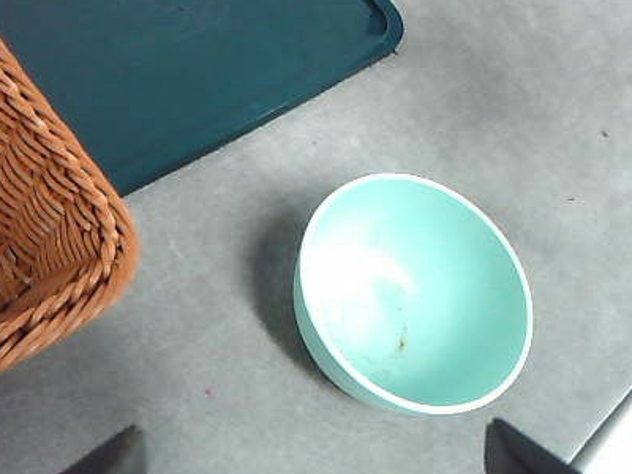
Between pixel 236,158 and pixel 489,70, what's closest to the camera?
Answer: pixel 236,158
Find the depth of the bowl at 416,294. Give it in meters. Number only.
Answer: 0.399
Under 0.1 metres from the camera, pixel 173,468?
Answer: Nope
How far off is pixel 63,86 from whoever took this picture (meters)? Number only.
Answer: 0.374
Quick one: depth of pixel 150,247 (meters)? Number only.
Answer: 0.354
